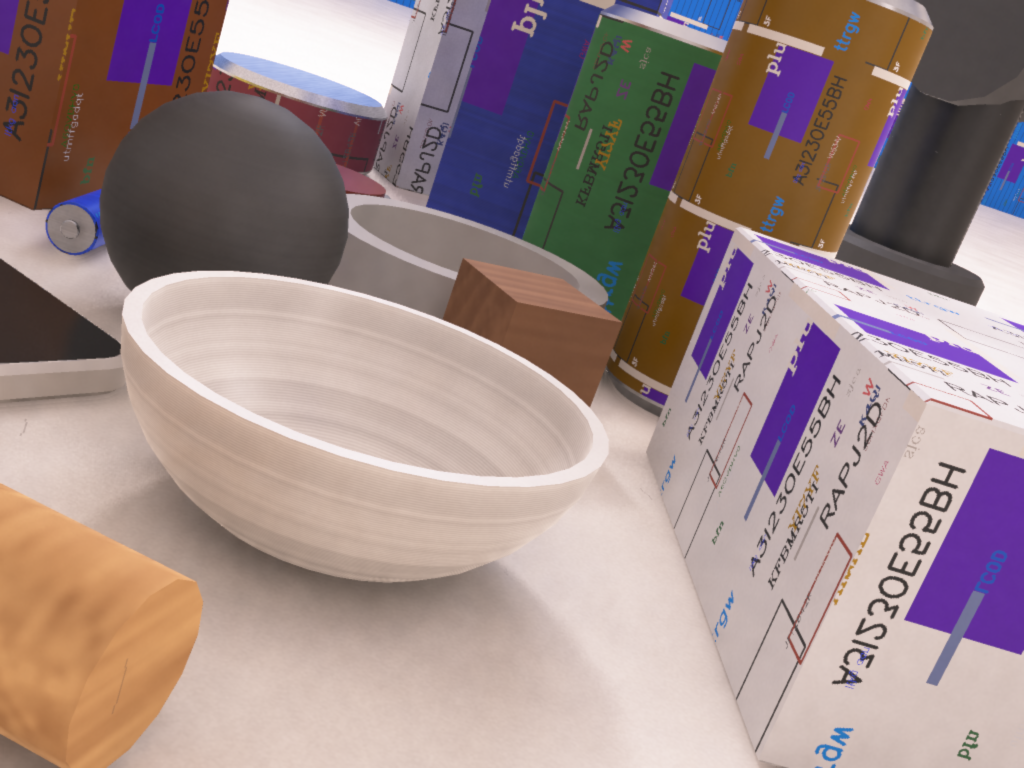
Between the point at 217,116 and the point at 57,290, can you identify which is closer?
the point at 217,116

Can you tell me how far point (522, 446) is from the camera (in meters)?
0.232

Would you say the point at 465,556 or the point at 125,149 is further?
the point at 125,149

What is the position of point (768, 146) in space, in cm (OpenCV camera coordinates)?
(7.1, -6.6, 32.2)

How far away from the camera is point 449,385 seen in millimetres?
245

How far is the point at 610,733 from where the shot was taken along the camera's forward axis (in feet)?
0.598

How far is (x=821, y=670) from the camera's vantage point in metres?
0.183

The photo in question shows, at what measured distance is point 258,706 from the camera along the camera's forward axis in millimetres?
160

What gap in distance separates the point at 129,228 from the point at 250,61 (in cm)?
30.5

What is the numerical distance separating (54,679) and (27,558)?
1.5 cm

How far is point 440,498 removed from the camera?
0.171m

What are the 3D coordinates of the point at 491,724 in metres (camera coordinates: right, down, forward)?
(-0.003, 0.051, 0.174)

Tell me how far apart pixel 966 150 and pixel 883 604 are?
608 mm

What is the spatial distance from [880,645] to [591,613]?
0.184ft

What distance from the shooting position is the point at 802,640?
0.185m

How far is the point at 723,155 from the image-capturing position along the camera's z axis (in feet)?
1.080

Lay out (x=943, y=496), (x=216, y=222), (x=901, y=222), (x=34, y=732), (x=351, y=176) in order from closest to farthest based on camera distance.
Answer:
(x=34, y=732) < (x=943, y=496) < (x=216, y=222) < (x=351, y=176) < (x=901, y=222)
